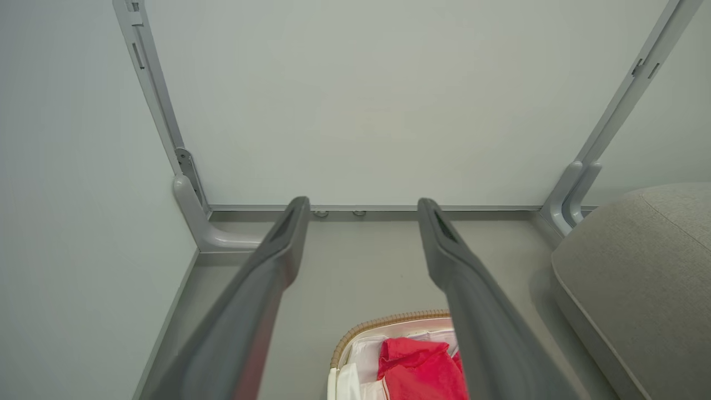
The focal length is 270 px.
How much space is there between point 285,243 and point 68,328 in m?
0.347

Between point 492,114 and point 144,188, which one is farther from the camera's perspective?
point 492,114

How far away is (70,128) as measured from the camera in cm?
26.0

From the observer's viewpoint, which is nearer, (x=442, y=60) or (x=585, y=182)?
(x=442, y=60)

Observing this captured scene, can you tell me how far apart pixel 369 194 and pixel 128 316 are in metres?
0.508

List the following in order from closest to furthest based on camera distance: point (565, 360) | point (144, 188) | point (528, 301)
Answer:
point (144, 188), point (565, 360), point (528, 301)

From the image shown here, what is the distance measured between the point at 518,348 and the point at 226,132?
0.595 meters

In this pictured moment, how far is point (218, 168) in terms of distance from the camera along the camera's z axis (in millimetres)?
596

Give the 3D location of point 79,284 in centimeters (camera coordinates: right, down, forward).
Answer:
(-29.5, 10.0, 27.2)

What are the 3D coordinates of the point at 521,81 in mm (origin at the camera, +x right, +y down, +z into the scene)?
(341, -225, 553)

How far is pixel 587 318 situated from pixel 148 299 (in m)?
0.743

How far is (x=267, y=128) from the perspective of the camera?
0.552 metres

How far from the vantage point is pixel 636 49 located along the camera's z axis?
0.534 m

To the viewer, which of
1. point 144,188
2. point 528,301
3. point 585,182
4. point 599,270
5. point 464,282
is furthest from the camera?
point 585,182

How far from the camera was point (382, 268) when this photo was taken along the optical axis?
66.0 centimetres

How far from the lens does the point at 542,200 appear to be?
2.556 ft

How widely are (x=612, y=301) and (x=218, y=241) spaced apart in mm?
725

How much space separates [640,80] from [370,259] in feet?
2.452

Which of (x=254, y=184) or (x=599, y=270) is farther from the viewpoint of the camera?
(x=254, y=184)

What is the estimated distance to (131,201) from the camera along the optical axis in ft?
1.170

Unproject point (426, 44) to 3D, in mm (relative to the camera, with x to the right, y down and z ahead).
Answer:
(128, -265, 487)

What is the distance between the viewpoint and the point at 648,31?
51.2 cm

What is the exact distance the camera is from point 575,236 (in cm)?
52.7
